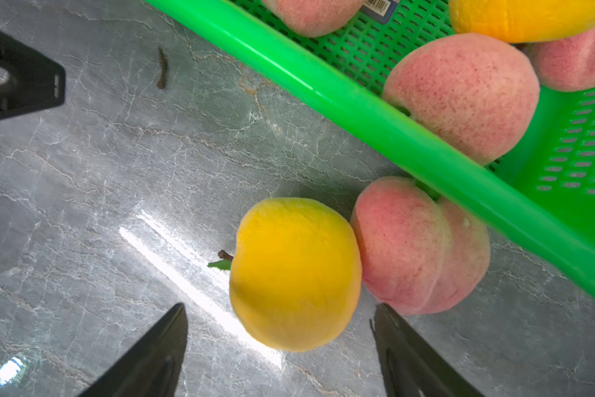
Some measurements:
Which would a lidar pulse from the camera bounce back from later: the small brown stem seen at <162, 83> or the pink peach seen at <417, 257>? Answer: the small brown stem
The small brown stem seen at <162, 83> would end up on which side, right or left, if the picture were turned through 360°? Answer: left
Suppose you skip the pink peach seen at <417, 257> except when it is farther from the camera than the small brown stem seen at <162, 83>. Do you skip the pink peach seen at <417, 257>? Answer: yes
If the image were displayed upside down on a monitor, which of the pink peach seen at <417, 257> or the small brown stem seen at <162, 83> would a viewer see further up the screen? Answer: the pink peach
If something struck the small brown stem seen at <162, 83> on its right as seen in the photo, would the small brown stem seen at <162, 83> move toward the middle or the edge of the frame? Answer: the edge
